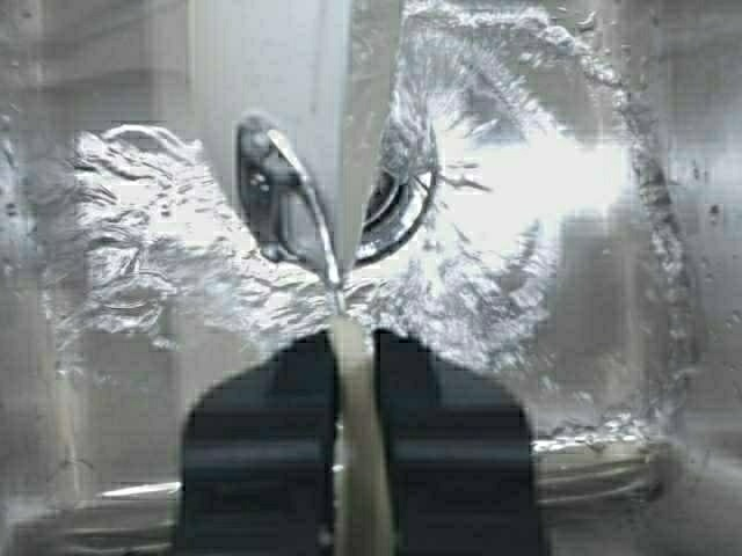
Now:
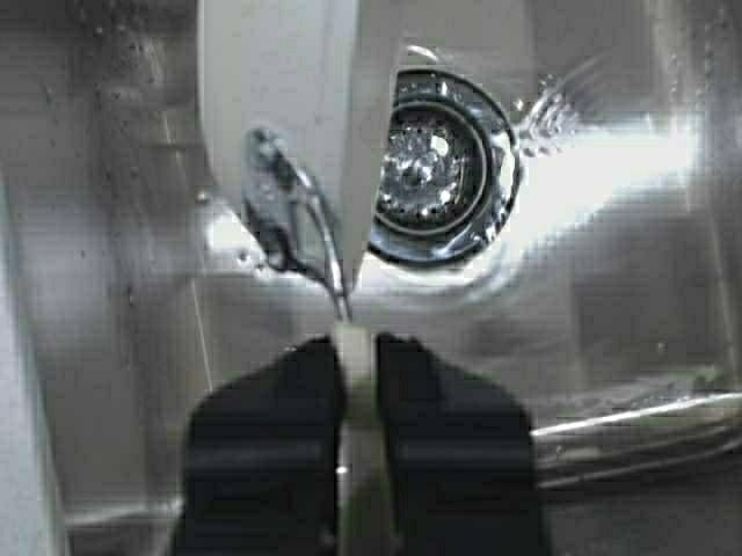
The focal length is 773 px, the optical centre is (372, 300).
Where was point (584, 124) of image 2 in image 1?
[515, 137]
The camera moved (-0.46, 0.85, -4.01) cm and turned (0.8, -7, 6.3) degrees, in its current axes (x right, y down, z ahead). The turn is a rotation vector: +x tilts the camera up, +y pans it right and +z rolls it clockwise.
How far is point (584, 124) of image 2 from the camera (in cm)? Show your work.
Same point in image 1: (515, 137)
Lens distortion: small
Without the rotation = (515, 137) rotated by (-0.8, 7, -6.3) degrees = (596, 123)
Shift in x = 596 − 584 = 12 px
Pixels from centre = 596 − 372 = 224 px
Depth = (focal length × move right − pixels from centre × move ahead) ÷ shift = (773 × (-0.46) − 224 × (-4.01)) ÷ 12 = (-355.58 − (-898.24)) ÷ 12 = 542.66 ÷ 12 = 45.2 cm
